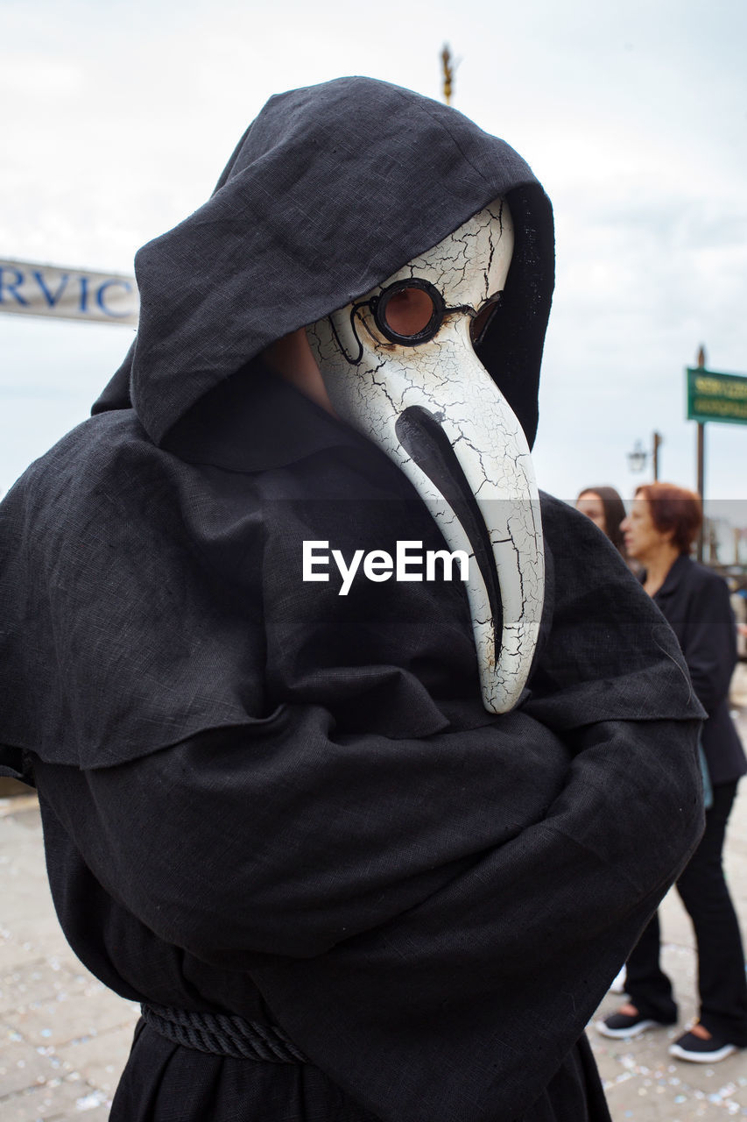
How wide is the mask eye lens seen at (x=410, y=312), so I know how far to open the claw (cm)? Roughly is fine. Just the number.
=> 5
What distance is there between the black hood seen at (x=328, y=243) and the white plague doctor mask seen at (x=450, y=428) (cm)? Roughly is fine. Just the number.
=> 16
What would you say the width of the black hood is (cm)? Roughly is fine. Just the number.
=> 31
